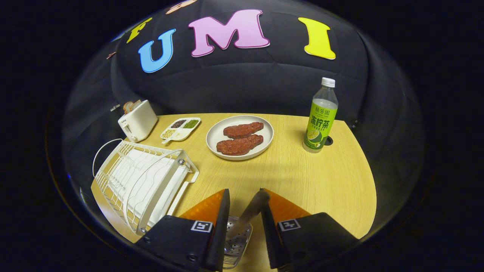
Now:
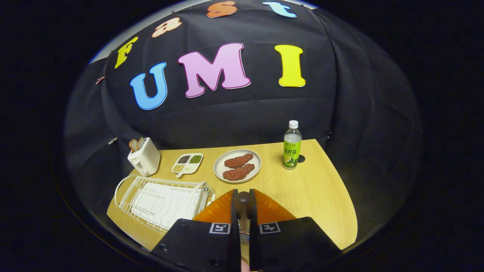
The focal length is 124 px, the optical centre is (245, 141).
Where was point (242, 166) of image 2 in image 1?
[245, 136]
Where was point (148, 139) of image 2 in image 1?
[145, 101]
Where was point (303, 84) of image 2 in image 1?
[333, 57]
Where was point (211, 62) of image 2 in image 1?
[224, 23]
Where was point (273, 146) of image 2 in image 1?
[292, 119]
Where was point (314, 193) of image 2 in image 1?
[340, 192]
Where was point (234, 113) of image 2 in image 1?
[247, 75]
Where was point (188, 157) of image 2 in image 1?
[184, 121]
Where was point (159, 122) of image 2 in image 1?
[161, 85]
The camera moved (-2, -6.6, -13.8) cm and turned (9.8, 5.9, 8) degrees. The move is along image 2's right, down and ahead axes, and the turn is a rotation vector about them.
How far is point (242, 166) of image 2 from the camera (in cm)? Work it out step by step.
Same point in image 1: (245, 136)
Lens distortion: small
With the camera's turn undone = (245, 136) rotated by (-9.8, -5.9, -8) degrees = (233, 158)
Shift in x = 233 - 242 = -9 px, too small to triangulate
Estimated depth ≈ 48.8 cm
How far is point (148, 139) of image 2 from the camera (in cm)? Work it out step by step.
Same point in image 1: (145, 101)
Lens distortion: too large to triangulate
Estimated depth ≈ 56.1 cm
